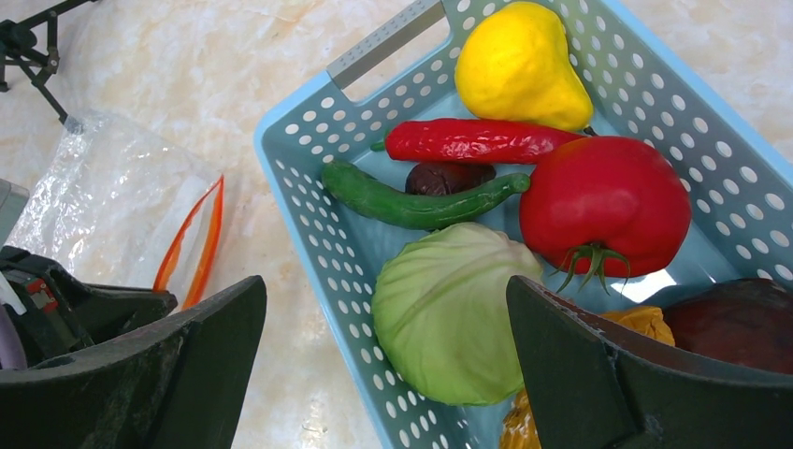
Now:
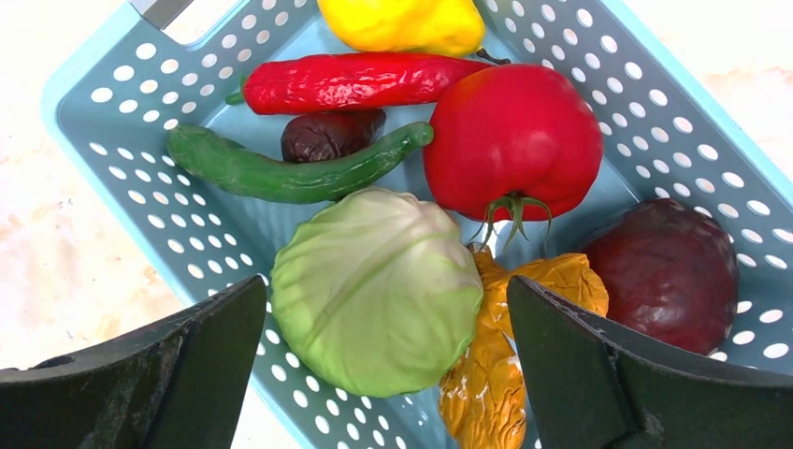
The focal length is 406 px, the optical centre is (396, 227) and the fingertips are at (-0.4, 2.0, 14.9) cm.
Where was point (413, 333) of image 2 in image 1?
[483, 340]
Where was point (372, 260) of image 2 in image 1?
[460, 272]
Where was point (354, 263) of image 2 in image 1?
[445, 271]
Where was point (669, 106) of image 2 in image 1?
[759, 182]
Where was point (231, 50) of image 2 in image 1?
[383, 110]
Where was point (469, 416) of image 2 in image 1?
out of view
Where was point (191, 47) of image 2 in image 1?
[357, 103]
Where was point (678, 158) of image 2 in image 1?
[775, 236]
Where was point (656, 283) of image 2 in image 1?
[734, 347]
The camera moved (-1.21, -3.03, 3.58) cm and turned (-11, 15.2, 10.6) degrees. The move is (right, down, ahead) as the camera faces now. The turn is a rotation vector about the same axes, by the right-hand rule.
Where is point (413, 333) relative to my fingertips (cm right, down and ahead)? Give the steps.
In image 1: (483, 340)
Lens distortion: small
With the camera's turn undone = (483, 340) rotated by (11, -15.2, -10.6) degrees = (384, 250)
Parallax in y = 250 − 333 = -83 px
Pixels from centre = 250 − 227 = 23 px
Depth = (focal length × move down − pixels from centre × move ahead) ÷ parallax = (406 × (-3.03) − 23 × 3.58) ÷ (-83) = (-1230.18 − 82.34) ÷ (-83) = -1312.52 ÷ (-83) = 15.8 cm
Right of the camera = (x − centre x) × depth ÷ focal length = (413 − 396) × 15.8 ÷ 406 = 0.7 cm
Down from the camera = (y − centre y) × depth ÷ focal length = (333 − 227) × 15.8 ÷ 406 = 4.1 cm
From the fingertips = (right, down, depth) − fingertips = (0.7, 4.1, 15.8) − (-0.4, 2.0, 14.9) = (1.1, 2.1, 0.9) cm
Between the fingers? no
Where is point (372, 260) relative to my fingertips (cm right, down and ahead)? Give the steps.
In image 1: (460, 272)
Lens distortion: small
With the camera's turn undone = (460, 272) rotated by (11, -15.2, -10.6) degrees = (352, 191)
Parallax in y = 191 − 260 = -69 px
Pixels from centre = 191 − 227 = -36 px
Depth = (focal length × move down − pixels from centre × move ahead) ÷ parallax = (406 × (-3.03) − (-36) × 3.58) ÷ (-69) = (-1230.18 − (-128.88)) ÷ (-69) = -1101.3 ÷ (-69) = 16.0 cm
Right of the camera = (x − centre x) × depth ÷ focal length = (372 − 396) × 16.0 ÷ 406 = -0.9 cm
Down from the camera = (y − centre y) × depth ÷ focal length = (260 − 227) × 16.0 ÷ 406 = 1.3 cm
From the fingertips = (right, down, depth) − fingertips = (-0.9, 1.3, 16.0) − (-0.4, 2.0, 14.9) = (-0.5, -0.7, 1.1) cm
Between the fingers? maybe
